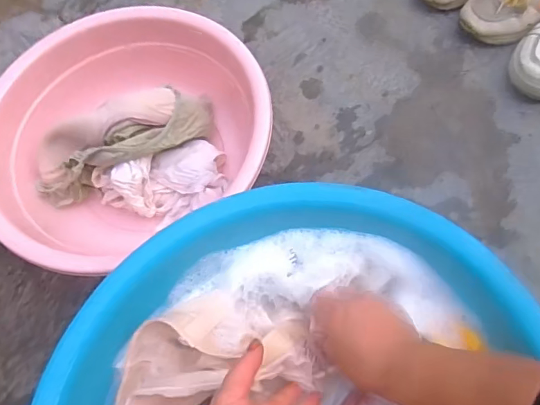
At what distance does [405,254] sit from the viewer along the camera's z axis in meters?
0.465

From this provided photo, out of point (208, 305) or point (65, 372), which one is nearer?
point (65, 372)

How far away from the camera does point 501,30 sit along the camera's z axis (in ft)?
2.168

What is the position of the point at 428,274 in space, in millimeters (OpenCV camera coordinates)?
(159, 72, 458)

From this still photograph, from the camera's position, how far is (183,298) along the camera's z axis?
20.02 inches

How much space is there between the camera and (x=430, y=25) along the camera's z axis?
72.0 centimetres

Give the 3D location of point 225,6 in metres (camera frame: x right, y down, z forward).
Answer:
(-0.070, -0.322, 0.785)

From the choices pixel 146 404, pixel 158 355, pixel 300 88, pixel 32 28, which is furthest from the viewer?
pixel 32 28

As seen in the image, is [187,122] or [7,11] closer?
[187,122]

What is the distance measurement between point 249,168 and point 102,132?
0.192 meters

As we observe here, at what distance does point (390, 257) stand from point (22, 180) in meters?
0.483

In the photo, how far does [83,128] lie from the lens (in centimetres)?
59.8

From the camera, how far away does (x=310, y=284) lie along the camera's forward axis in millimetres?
478

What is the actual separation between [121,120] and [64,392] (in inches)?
12.24

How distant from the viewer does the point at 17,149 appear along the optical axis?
0.657 meters

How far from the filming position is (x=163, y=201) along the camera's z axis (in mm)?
651

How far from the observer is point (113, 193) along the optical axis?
2.116ft

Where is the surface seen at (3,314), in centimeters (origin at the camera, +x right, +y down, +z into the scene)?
(-33.4, 14.2, 64.3)

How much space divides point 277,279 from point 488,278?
206 millimetres

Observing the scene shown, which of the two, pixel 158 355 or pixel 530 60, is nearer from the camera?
pixel 158 355

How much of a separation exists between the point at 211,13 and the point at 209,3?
0.029 meters

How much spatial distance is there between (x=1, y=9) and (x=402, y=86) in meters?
0.679

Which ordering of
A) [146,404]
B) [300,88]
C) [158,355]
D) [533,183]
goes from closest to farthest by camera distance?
[146,404] < [158,355] < [533,183] < [300,88]
